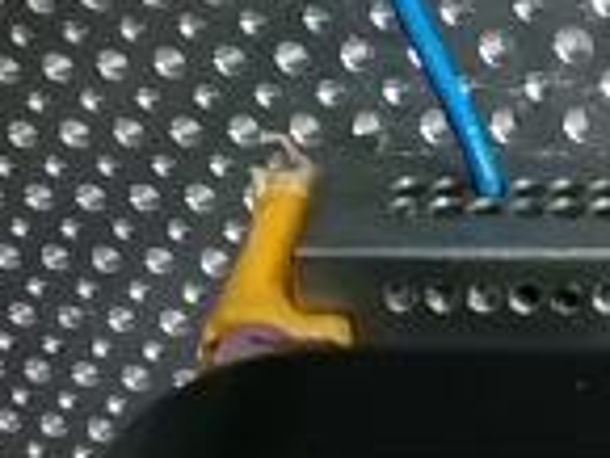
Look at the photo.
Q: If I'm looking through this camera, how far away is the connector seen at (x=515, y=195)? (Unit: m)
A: 0.123 m.
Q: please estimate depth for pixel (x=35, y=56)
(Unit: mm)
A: 383 mm.
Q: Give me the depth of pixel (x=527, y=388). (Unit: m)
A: 0.086 m.
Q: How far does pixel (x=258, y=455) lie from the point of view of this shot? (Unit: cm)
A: 8.4 cm.
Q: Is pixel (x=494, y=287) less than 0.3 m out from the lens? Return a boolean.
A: True
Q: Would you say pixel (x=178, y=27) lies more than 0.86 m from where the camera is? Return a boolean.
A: False
